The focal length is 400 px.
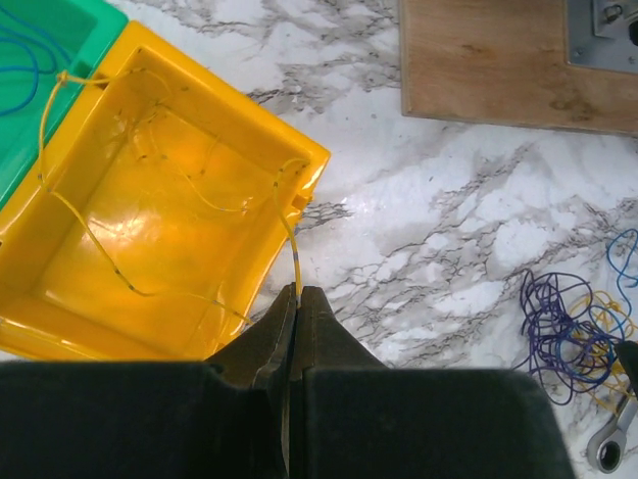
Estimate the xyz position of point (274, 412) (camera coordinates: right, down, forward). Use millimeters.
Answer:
(-6, 24, 54)

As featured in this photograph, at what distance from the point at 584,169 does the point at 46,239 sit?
1.504 ft

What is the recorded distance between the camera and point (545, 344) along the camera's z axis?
1.235ft

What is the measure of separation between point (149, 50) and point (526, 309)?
1.191 feet

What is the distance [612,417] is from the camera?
40.2 centimetres

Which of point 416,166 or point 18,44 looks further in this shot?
point 416,166

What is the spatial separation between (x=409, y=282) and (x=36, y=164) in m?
0.26

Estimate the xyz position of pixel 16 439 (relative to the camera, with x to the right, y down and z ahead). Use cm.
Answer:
(-2.3, 1.5, 3.0)

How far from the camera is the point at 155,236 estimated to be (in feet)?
0.87

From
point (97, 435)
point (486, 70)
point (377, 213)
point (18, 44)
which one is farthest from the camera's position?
point (486, 70)

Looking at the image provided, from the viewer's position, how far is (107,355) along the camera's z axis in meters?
0.22

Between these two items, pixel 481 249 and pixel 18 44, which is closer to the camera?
pixel 18 44

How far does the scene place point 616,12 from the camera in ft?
1.18

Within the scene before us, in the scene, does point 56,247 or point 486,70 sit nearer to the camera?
point 56,247

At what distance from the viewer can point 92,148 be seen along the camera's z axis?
210 mm

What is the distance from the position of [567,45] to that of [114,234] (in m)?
0.42

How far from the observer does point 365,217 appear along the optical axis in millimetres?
318

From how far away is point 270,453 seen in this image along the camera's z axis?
0.06 m

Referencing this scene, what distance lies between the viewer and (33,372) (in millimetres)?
33

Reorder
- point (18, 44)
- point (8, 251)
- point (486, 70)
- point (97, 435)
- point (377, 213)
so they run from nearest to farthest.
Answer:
1. point (97, 435)
2. point (8, 251)
3. point (18, 44)
4. point (377, 213)
5. point (486, 70)

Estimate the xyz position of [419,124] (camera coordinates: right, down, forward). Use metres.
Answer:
(0.084, -0.097, 0.336)

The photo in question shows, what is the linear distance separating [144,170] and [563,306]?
1.283 feet

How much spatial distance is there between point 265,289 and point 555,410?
310mm
